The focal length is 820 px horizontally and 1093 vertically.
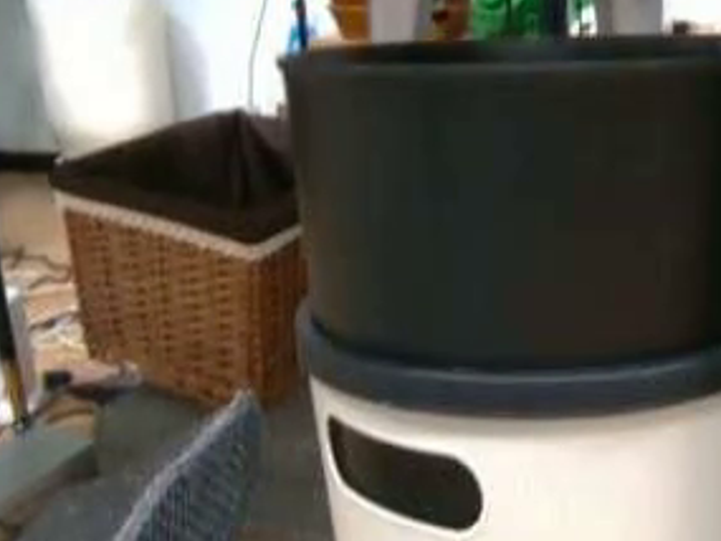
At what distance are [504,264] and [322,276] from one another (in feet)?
0.29

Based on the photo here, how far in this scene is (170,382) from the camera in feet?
3.90

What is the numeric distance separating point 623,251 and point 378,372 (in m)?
0.09

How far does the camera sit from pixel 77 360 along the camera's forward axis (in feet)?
5.63

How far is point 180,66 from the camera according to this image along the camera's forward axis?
10.318ft

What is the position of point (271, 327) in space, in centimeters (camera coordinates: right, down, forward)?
(-11.2, 5.9, 113.9)

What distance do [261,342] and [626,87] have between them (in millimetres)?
918

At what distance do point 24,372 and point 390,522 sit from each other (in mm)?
1286

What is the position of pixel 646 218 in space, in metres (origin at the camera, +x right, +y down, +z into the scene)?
(0.091, -0.013, 0.254)

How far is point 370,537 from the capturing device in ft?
1.05

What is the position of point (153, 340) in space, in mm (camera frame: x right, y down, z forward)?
(-274, 75, 1190)

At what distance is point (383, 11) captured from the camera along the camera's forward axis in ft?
3.43

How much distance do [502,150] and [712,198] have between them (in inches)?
2.80

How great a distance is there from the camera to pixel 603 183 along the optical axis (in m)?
0.25

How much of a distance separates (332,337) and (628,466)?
0.12 m

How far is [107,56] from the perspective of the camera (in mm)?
2761

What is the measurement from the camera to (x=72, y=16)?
272.7cm

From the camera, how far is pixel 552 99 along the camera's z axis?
0.25 m
